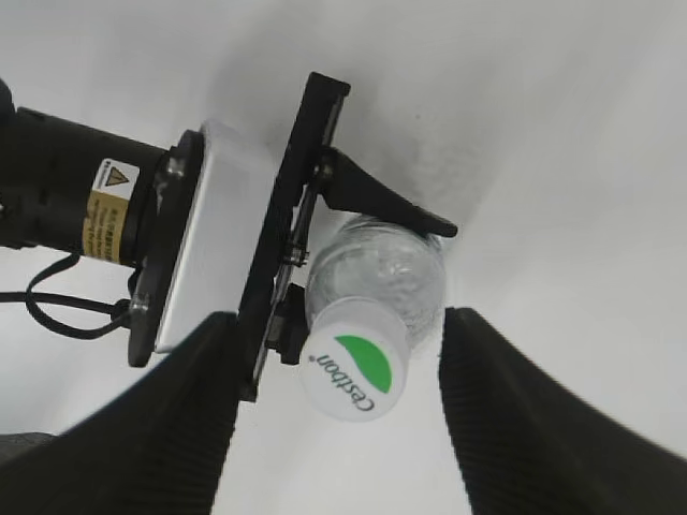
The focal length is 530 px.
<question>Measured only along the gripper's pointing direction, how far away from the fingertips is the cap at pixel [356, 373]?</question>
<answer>2.6 centimetres</answer>
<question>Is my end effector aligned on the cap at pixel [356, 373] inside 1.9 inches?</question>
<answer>yep</answer>
